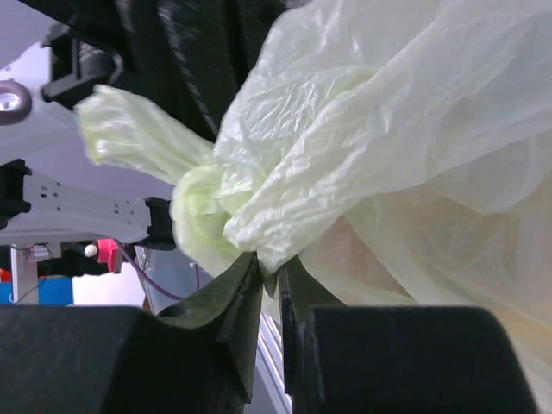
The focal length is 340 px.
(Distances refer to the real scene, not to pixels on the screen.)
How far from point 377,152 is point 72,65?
9.12 inches

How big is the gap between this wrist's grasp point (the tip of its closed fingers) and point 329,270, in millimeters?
33

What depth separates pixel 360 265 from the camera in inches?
6.34

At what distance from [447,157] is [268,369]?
0.470 metres

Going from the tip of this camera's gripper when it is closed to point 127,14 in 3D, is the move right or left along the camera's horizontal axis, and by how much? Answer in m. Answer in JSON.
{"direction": "left", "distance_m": 0.052}

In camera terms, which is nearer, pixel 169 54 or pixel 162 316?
pixel 162 316

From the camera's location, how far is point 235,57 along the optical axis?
13.6cm

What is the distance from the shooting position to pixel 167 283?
0.908 metres

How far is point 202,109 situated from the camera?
140 mm

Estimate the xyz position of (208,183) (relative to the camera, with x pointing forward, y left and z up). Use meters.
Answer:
(0.146, 0.032, 0.009)

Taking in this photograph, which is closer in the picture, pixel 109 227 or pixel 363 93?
pixel 363 93

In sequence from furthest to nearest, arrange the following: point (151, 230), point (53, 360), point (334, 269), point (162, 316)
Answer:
1. point (151, 230)
2. point (334, 269)
3. point (162, 316)
4. point (53, 360)

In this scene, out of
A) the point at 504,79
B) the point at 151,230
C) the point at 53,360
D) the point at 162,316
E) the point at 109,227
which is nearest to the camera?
the point at 53,360

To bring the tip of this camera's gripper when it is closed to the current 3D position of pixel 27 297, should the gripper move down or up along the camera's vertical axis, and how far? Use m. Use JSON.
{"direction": "down", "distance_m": 0.237}

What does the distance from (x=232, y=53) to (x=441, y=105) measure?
81 mm

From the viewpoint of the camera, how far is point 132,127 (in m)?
0.145

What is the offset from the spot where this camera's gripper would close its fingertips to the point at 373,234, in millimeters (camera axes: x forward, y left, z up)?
(0, -45, 6)

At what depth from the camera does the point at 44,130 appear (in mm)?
263

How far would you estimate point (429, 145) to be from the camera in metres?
0.107

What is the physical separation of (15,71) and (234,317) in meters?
0.278

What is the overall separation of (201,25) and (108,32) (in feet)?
0.383

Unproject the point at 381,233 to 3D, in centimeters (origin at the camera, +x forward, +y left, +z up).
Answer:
(14.9, -4.4, -1.2)

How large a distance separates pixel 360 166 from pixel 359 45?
42 millimetres

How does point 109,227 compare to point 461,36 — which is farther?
point 109,227

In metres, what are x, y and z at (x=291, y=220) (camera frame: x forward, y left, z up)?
(0.117, -0.003, -0.005)

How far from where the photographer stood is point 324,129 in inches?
4.16

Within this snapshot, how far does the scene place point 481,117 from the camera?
10.3 centimetres
